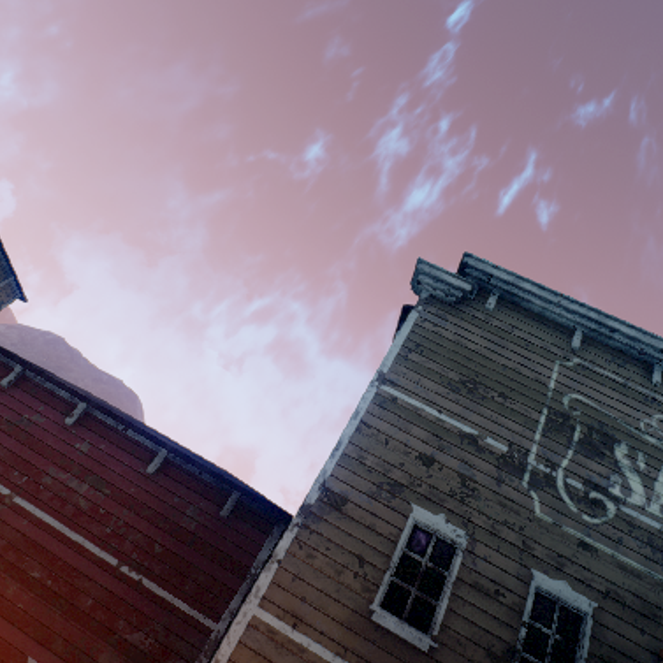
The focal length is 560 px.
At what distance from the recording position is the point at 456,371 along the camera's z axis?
10.9 metres

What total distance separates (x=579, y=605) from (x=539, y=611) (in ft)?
19.1

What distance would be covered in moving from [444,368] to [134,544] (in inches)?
262

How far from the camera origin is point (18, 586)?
11.1 m

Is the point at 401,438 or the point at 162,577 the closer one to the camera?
the point at 401,438

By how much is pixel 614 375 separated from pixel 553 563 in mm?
4140

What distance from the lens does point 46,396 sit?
13.2m

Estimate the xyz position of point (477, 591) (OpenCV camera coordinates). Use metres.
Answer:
(2.20, 3.73, 8.77)

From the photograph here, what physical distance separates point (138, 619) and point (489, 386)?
7.40 meters

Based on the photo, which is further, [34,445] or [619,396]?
[34,445]

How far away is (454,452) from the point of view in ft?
32.7

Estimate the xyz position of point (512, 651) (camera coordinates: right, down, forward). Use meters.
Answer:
(2.57, 4.34, 8.37)

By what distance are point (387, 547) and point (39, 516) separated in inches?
271

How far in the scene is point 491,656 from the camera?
8.32 m

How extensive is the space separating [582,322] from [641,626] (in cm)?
548

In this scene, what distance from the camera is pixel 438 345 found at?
1128 cm

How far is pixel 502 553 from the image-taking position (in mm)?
9092

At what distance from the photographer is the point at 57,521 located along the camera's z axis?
11764 millimetres

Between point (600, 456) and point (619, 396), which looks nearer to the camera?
point (600, 456)

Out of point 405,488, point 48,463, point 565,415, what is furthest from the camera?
point 48,463

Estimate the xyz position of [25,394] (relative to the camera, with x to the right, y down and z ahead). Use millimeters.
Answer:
(-6517, 1234, 13193)

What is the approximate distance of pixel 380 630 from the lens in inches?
331

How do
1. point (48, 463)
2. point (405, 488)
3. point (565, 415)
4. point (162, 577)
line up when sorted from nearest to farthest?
point (405, 488)
point (565, 415)
point (162, 577)
point (48, 463)
